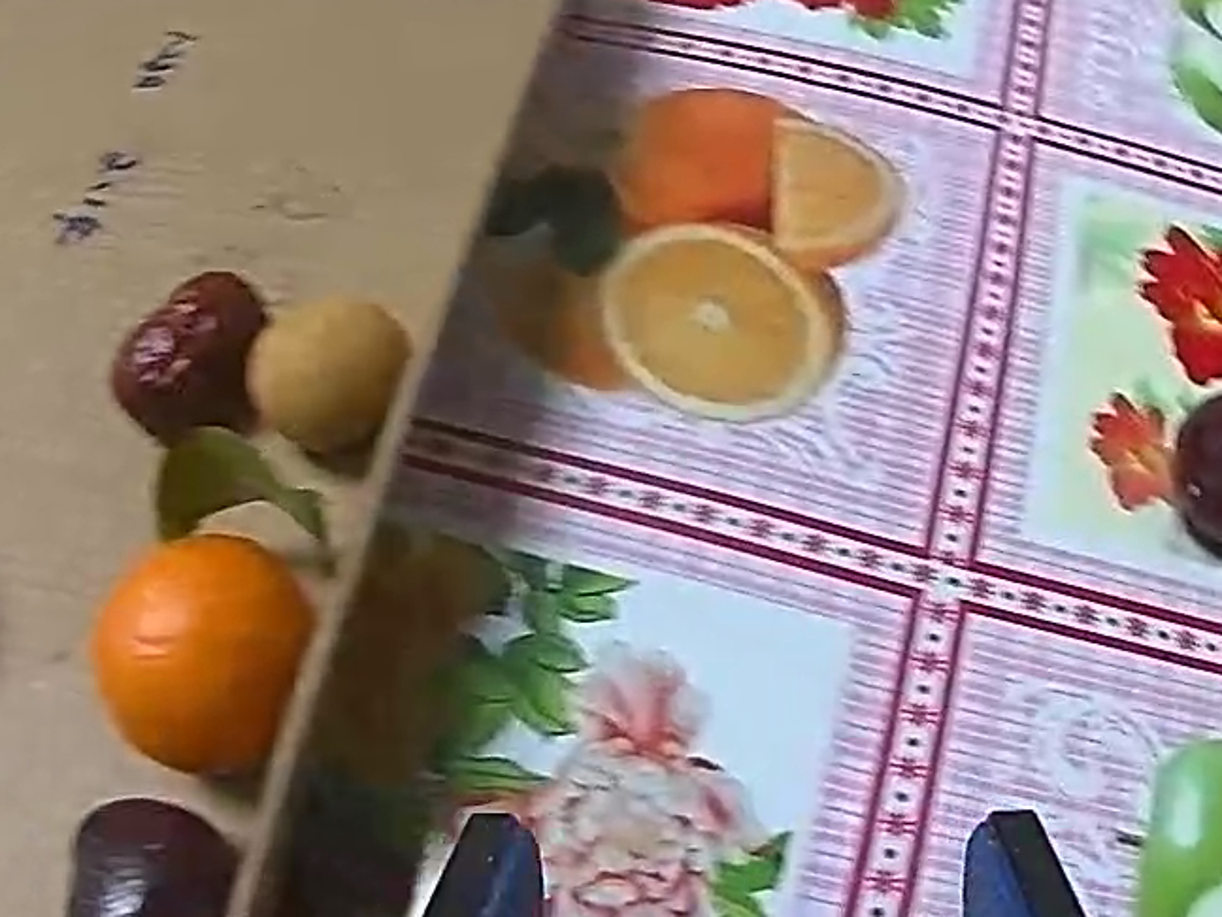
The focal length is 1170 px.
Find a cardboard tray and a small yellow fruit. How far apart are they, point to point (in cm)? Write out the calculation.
Cardboard tray: at (68, 83), depth ≈ 23.2 cm
Small yellow fruit: at (330, 363), depth ≈ 17.5 cm
Difference in the image plane ≈ 12.9 cm
Depth difference = 23.2 - 17.5 = 5.7 cm
Distance = √(difference in the image plane² + depth difference²) = √(12.9² + 5.7²) = 14.1 cm
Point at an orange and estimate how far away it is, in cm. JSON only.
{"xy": [204, 627], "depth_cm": 14.2}
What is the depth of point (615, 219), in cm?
22.6
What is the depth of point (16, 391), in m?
0.188
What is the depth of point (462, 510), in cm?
19.2
